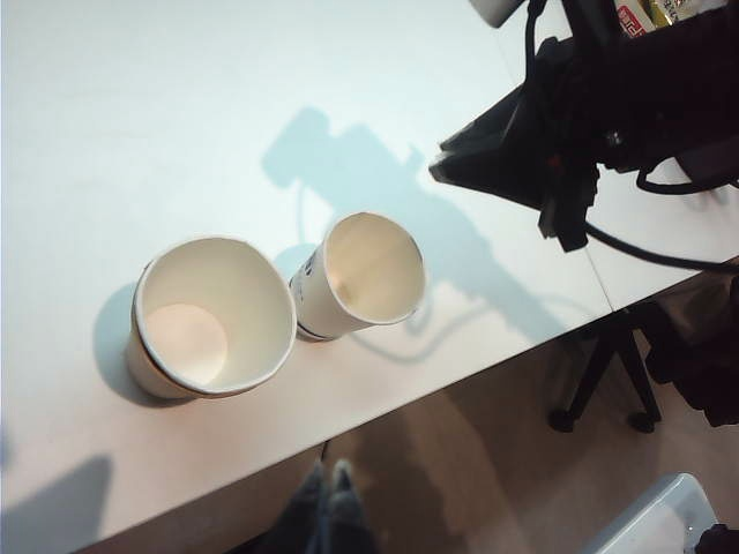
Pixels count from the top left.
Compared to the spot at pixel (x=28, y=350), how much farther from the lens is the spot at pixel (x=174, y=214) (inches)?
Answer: Roughly 2.6 inches.
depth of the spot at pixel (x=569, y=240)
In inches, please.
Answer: Roughly 9.0 inches.
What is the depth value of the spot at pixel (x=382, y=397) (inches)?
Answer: Roughly 15.4 inches.
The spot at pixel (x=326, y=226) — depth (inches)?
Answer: Roughly 16.3 inches.
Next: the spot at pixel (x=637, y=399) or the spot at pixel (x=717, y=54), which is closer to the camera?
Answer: The spot at pixel (x=717, y=54).
